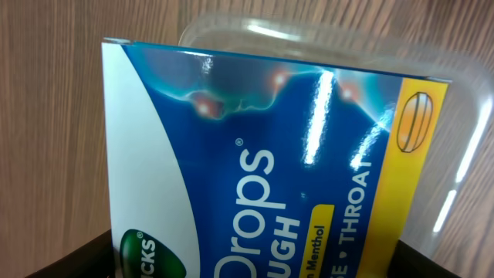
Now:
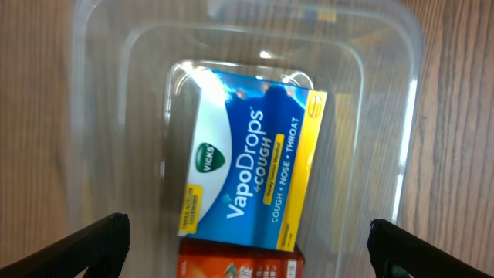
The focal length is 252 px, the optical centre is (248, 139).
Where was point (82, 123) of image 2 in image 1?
hidden
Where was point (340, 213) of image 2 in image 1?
hidden
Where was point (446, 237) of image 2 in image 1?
out of view
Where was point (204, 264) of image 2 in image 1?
hidden
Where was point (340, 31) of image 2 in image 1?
[429, 51]
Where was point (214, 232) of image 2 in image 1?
hidden
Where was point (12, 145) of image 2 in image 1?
hidden
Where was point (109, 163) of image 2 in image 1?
hidden
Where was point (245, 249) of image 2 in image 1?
hidden
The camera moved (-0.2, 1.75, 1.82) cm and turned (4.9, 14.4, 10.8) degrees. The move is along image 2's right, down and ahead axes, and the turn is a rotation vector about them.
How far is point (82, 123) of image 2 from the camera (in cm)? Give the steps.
Match in image 1: hidden, so can't triangulate
Depth ≈ 19.1 cm
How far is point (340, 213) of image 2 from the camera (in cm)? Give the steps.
Match in image 1: hidden, so can't triangulate
Depth ≈ 21.0 cm
